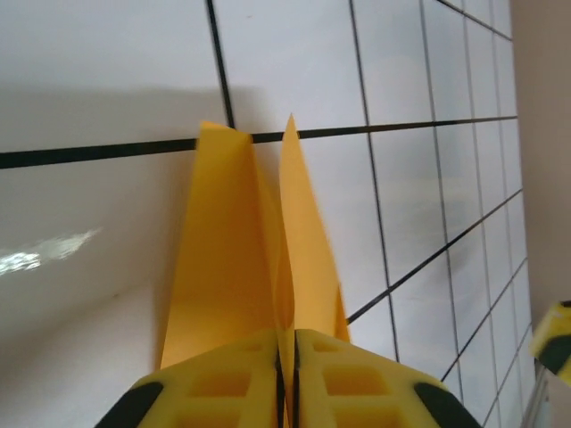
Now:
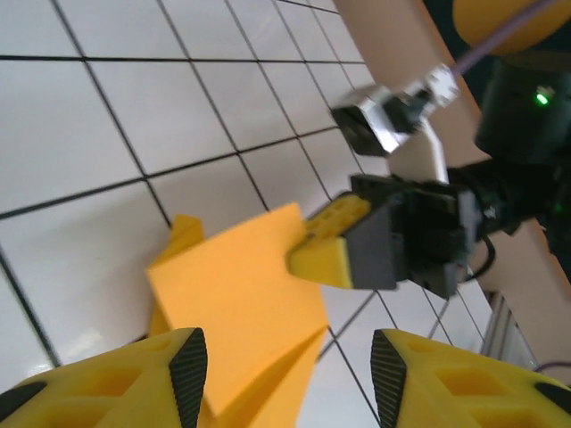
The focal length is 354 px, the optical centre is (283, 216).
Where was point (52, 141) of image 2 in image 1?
[74, 11]
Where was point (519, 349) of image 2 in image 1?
out of view
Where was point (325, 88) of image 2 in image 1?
[472, 61]
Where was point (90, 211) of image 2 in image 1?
[119, 192]
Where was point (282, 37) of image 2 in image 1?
out of view
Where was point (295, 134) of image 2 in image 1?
[432, 118]
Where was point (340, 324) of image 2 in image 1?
hidden
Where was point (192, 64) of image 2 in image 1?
out of view
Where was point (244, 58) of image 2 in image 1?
out of view
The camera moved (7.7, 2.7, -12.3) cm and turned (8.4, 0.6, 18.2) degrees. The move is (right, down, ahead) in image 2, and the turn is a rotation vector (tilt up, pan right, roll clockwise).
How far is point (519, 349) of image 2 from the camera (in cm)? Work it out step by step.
In image 1: out of view, so can't triangulate
Depth ≈ 65.1 cm
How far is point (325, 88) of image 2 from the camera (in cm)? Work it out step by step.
In image 1: (472, 61)
Lens distortion: small
Corrected for the turn = (472, 61) rotated by (-8.4, -0.6, -18.2) degrees = (410, 73)
Shift in x = 410 - 325 = 85 px
Pixels from centre = 410 - 283 = 127 px
Depth = (focal length · move right - pixels from centre · move ahead) / shift = (354 · 7.7 - 127 · (-12.3)) / 85 = (2725.8 - (-1562.1)) / 85 = 4287.9 / 85 = 50.4 cm
